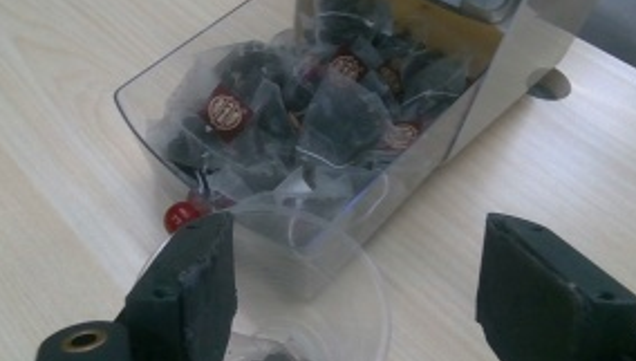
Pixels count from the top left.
Query: Where along the depth axis is the spot at (189,52), counting from the camera, in inches?
Result: 9.5 in
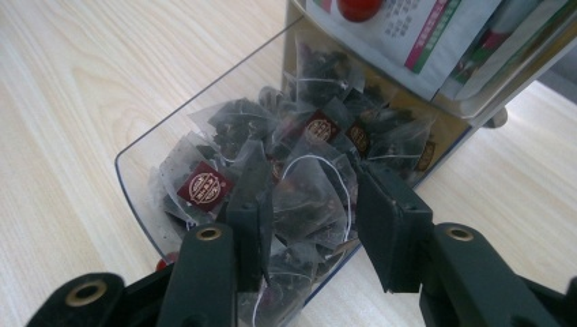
Query: Where along the depth axis is the spot at (502,221), counting from the camera, in inches?
Result: 8.7 in
